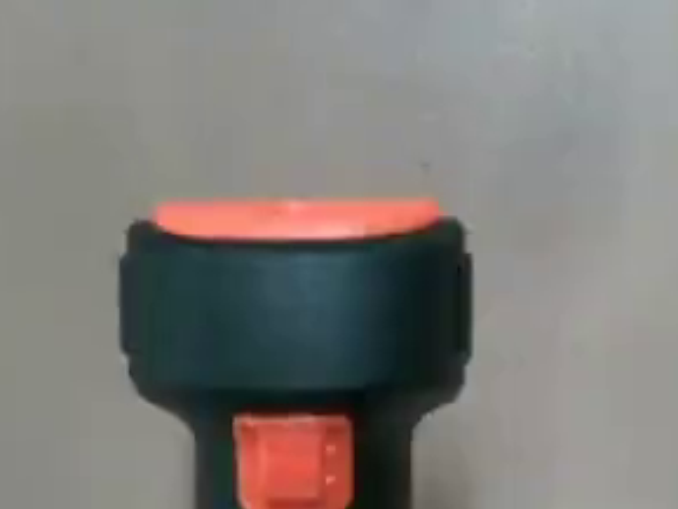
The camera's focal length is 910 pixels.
In this image, the depth of the scanner seen at x=308, y=505 is roughly 11.7 centimeters.
In the depth comparison of point x=639, y=111 and point x=376, y=402, the closer one is point x=376, y=402.
Of point x=388, y=275 and point x=43, y=71, the more distant from the viewpoint is point x=43, y=71.
The distance from the camera to point x=270, y=45 is 20.7 centimeters.
